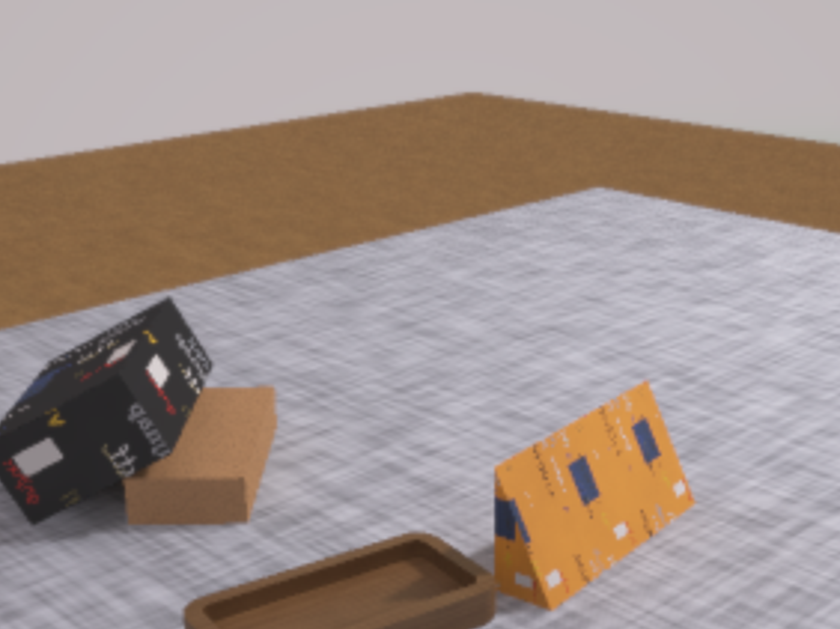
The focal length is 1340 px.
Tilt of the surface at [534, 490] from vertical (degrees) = 27
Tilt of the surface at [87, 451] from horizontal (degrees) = 90
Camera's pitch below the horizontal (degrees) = 18
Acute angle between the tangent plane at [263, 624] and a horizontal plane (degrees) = 1
